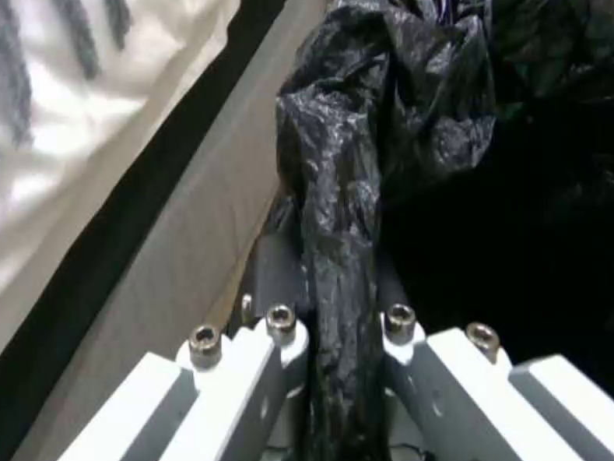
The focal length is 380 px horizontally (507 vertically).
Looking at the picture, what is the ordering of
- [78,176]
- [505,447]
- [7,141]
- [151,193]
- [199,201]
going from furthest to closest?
[199,201] > [151,193] > [78,176] > [7,141] > [505,447]

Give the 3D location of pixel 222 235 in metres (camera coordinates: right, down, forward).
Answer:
(-0.130, 0.006, 0.572)

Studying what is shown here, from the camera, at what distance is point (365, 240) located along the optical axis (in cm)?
10.2

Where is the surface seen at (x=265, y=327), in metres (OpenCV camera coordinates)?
(-0.010, 0.018, 0.094)

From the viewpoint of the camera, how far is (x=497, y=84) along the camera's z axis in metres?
0.154

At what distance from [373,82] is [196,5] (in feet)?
1.086

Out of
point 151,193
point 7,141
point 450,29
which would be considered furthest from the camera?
point 151,193

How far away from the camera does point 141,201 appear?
0.405 meters

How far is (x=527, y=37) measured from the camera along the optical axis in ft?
0.484

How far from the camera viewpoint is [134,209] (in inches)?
15.61

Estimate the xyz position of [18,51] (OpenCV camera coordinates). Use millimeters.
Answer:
(-183, -85, 226)

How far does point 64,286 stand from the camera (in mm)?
317

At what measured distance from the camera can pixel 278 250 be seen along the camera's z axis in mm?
114

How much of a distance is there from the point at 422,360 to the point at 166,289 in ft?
1.418

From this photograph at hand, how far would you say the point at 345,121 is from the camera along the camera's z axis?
114 mm

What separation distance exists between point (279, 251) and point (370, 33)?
0.061 m

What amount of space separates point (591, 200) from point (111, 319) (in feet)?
1.310

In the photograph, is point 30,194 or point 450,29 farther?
point 30,194

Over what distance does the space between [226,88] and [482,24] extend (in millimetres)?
484

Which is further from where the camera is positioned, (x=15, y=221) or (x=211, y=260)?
(x=211, y=260)

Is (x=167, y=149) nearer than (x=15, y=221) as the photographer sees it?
No

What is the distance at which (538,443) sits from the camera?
0.064m

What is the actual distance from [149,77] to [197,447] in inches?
13.20
